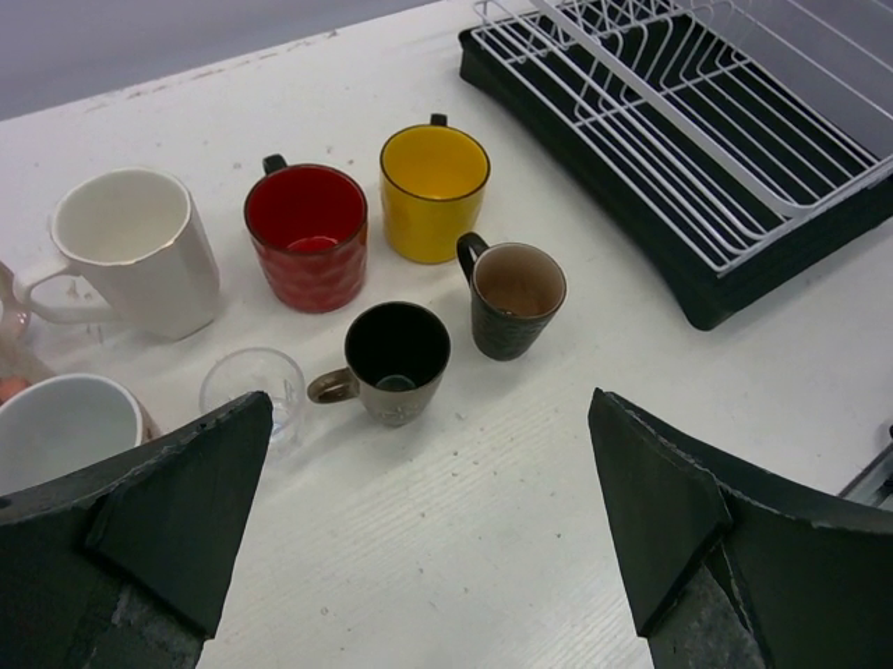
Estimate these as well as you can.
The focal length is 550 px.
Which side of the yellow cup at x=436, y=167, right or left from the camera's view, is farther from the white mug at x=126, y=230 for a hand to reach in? right
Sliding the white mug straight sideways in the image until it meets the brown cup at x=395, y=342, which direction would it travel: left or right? right
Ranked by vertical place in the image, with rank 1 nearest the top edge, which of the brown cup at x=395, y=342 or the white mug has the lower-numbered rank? the white mug
